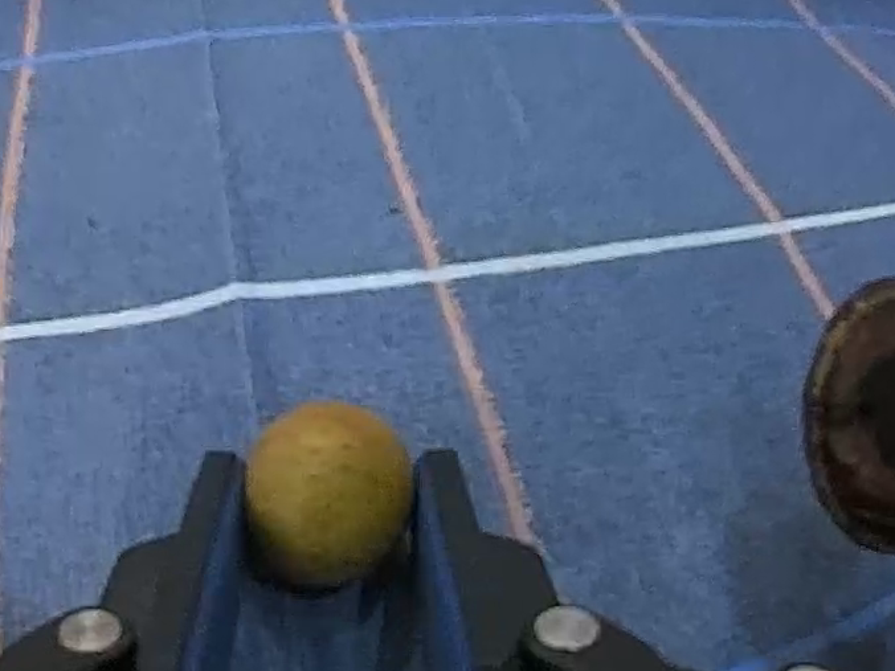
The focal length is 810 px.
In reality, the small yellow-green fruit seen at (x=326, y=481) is 2.3 cm wide.
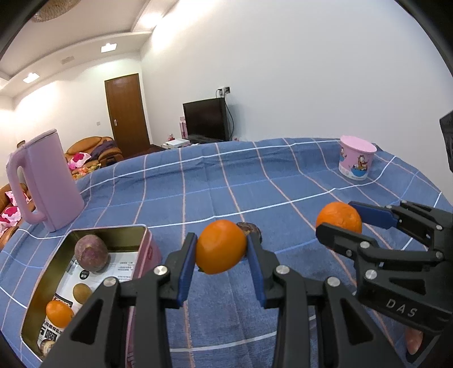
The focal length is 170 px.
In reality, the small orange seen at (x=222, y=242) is 3.8 cm wide.
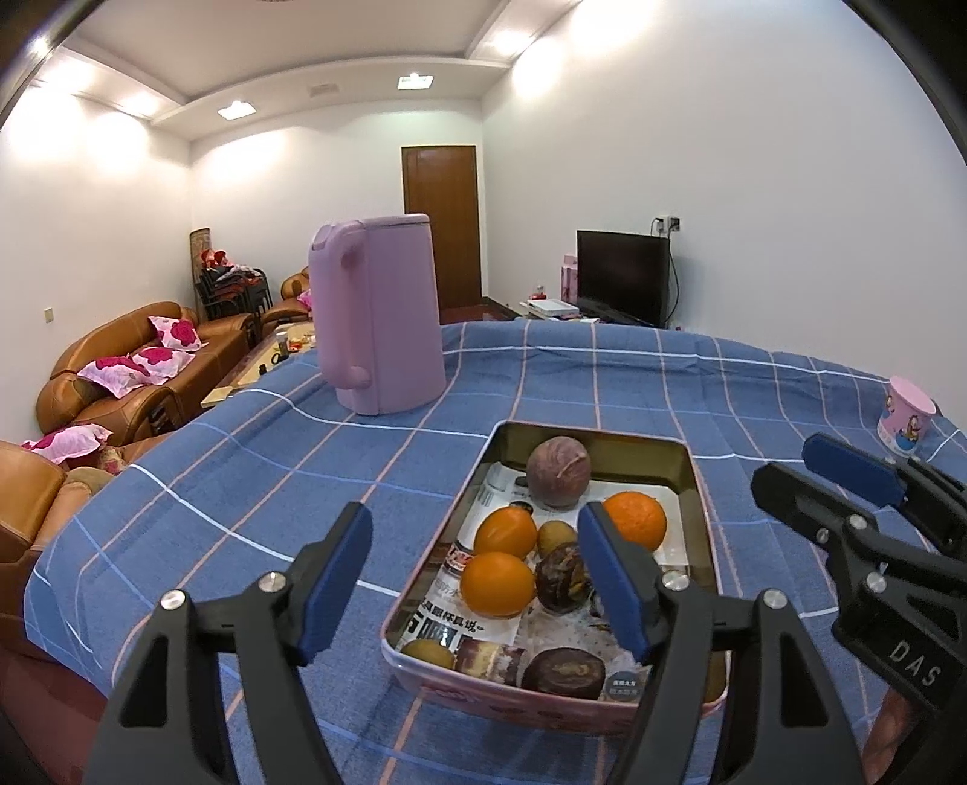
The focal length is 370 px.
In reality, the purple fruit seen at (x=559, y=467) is 4.4 cm wide.
